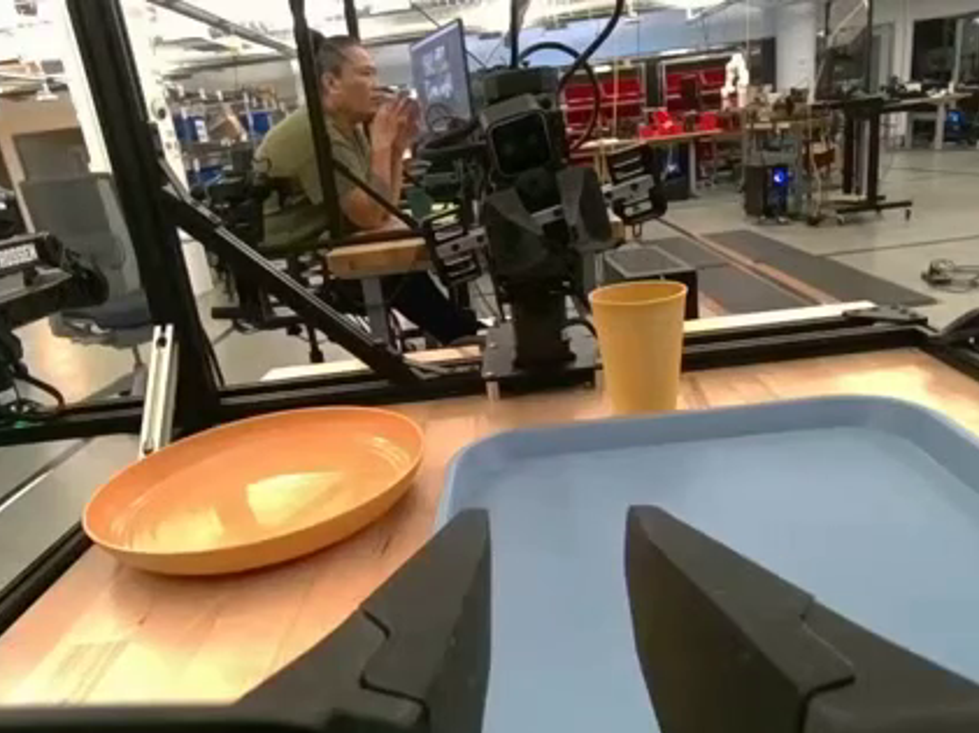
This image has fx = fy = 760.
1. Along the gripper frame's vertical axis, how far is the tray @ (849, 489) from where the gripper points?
Move the gripper 162mm down.
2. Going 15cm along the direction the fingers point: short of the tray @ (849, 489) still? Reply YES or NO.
YES
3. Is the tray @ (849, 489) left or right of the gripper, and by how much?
From here, 220mm right.
